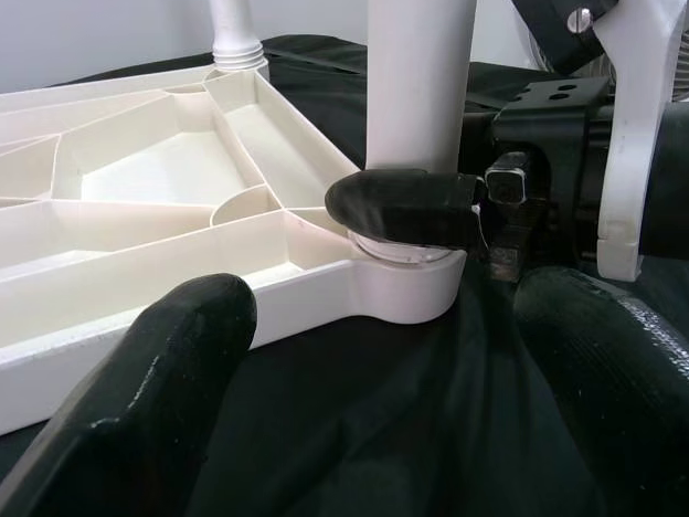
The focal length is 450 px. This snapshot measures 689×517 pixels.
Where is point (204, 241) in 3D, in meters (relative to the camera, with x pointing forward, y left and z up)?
(0.178, 0.055, 0.007)

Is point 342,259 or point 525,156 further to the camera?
point 342,259

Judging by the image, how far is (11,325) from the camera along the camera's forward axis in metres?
0.165

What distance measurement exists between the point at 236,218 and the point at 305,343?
0.226 feet

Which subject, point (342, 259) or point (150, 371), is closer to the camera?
point (150, 371)

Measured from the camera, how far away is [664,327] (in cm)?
6.6

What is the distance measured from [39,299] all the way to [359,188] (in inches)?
4.97

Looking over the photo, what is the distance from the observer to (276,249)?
0.630 ft

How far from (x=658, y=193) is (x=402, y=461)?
10.0 cm

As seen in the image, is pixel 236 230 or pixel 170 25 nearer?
pixel 236 230

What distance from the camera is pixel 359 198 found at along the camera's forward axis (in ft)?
0.458

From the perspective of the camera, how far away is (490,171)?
0.115m

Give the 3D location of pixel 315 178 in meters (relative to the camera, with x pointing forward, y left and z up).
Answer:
(0.259, 0.017, 0.046)

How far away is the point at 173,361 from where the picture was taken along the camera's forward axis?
0.065 meters

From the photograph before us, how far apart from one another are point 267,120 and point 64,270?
0.677 feet

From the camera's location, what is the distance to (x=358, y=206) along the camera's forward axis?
0.461 ft

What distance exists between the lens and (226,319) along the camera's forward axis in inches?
3.26
